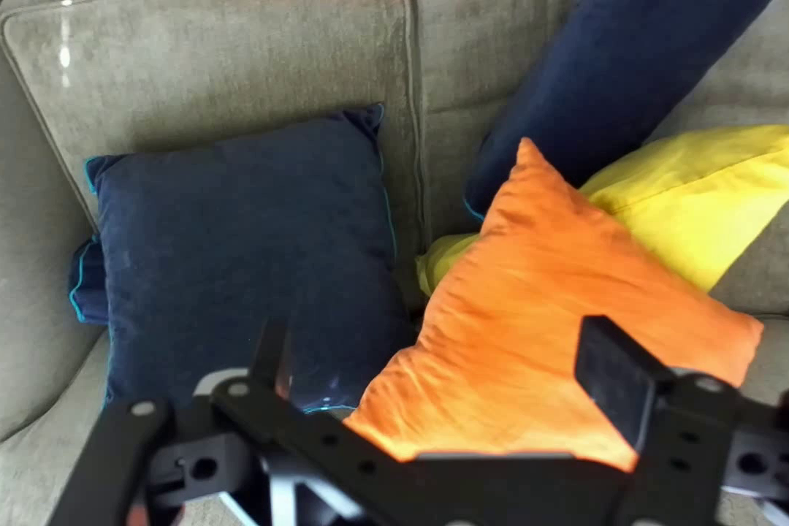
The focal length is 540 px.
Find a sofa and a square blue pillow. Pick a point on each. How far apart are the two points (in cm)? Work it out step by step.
Sofa: at (207, 79), depth ≈ 73.9 cm
Square blue pillow: at (251, 255), depth ≈ 63.3 cm
Difference in the image plane ≈ 25.6 cm
Depth difference = 73.9 - 63.3 = 10.6 cm
Straight-line distance = √(difference in the image plane² + depth difference²) = √(25.6² + 10.6²) = 27.7 cm
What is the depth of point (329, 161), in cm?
68.3
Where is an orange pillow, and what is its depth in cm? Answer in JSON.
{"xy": [544, 314], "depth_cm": 49.2}
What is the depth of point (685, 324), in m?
0.504
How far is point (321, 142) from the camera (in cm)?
69.3
